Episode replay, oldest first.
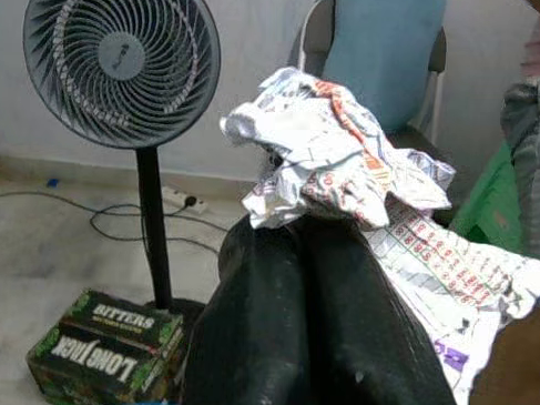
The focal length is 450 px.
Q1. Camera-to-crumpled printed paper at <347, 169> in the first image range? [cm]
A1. 7.6 cm

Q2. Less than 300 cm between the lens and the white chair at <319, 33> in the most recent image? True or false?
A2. True

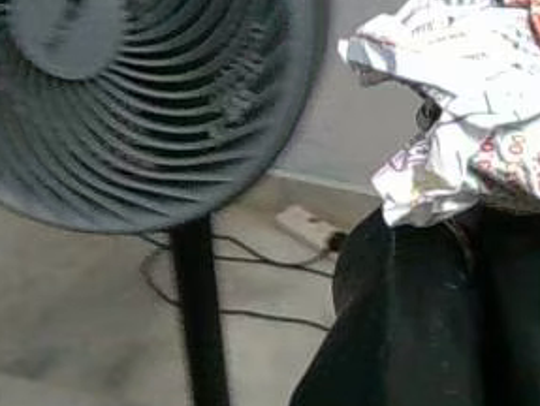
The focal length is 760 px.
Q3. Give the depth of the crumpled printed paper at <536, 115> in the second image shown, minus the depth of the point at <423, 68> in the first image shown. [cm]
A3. -111.1 cm

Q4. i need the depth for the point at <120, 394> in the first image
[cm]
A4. 73.8 cm

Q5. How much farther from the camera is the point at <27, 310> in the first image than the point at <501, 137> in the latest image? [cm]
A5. 92.6 cm

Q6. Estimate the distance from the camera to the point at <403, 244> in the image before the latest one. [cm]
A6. 10.2 cm

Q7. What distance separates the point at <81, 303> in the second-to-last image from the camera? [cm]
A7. 87.4 cm

